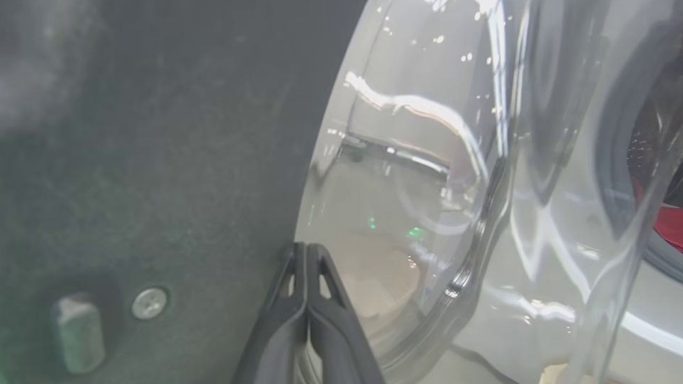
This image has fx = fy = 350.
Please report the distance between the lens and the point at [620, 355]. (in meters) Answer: around 0.436 meters
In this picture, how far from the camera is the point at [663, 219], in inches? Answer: around 16.1 inches
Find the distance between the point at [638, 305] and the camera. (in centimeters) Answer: around 42.2 centimeters
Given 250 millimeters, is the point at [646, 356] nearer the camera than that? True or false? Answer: false
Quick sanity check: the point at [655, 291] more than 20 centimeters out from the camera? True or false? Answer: true
